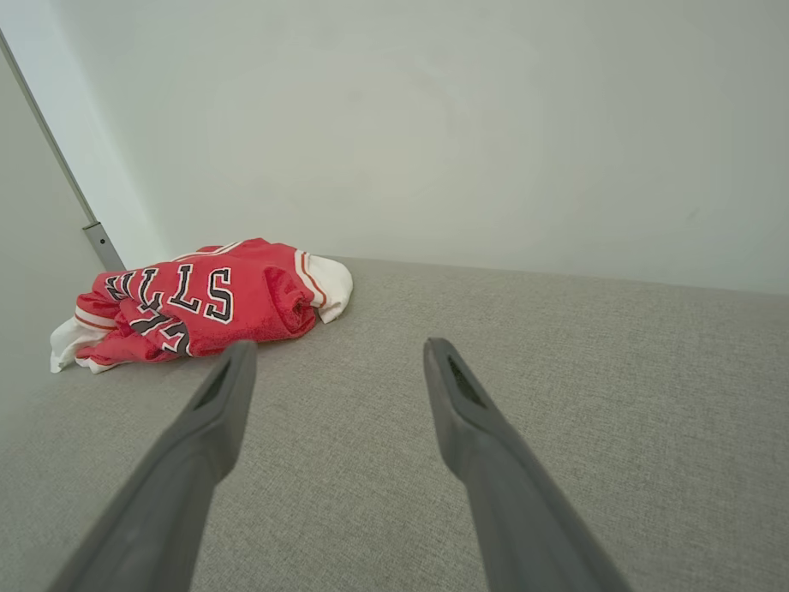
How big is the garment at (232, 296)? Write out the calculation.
True span ≈ 32.7 cm
Endpoints: (54, 332), (349, 273)
Apparent span = √((349 - 54)² + (332 - 273)²) = 301 px
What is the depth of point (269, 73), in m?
0.674
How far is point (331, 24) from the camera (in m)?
0.576
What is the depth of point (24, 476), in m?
0.320
